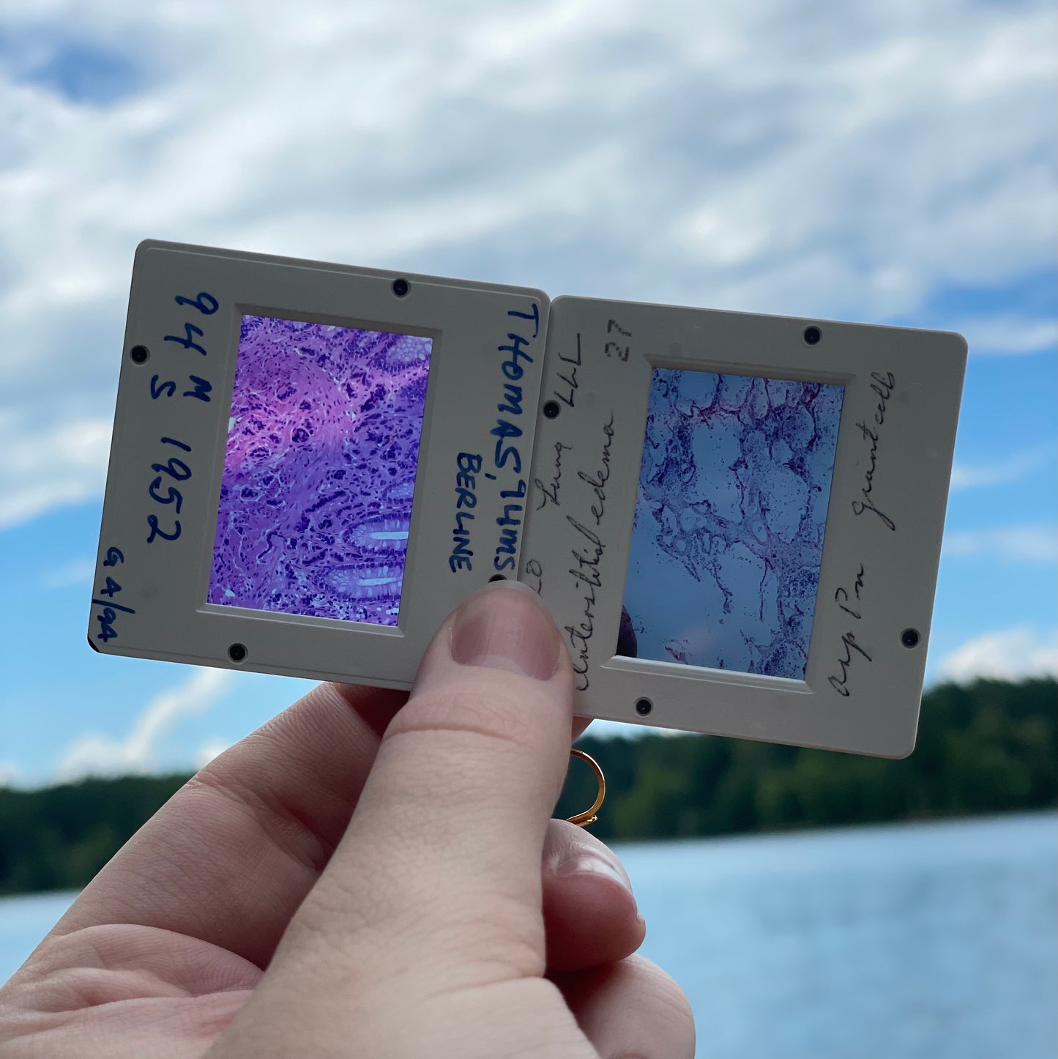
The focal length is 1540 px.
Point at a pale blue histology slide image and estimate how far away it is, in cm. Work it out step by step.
Location: (732, 519)
Endpoints: (715, 667), (747, 377)
Apparent size = sqrt((747 - 715)^2 + (667 - 377)^2) = 292 px
Physical size ≈ 3.5 cm
Depth = focal length * physical size / apparent size = 1540 * 3.5 / 292 = 18.5 cm
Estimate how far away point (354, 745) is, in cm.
20.3
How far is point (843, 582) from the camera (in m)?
0.184
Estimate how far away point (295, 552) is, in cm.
18.5
